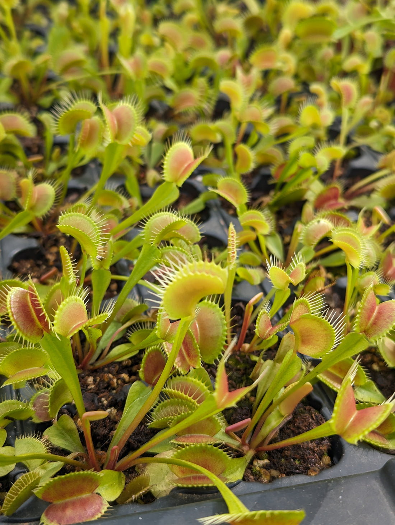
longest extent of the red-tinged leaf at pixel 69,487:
2.0 centimeters.
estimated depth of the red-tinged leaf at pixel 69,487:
21.1 centimeters.
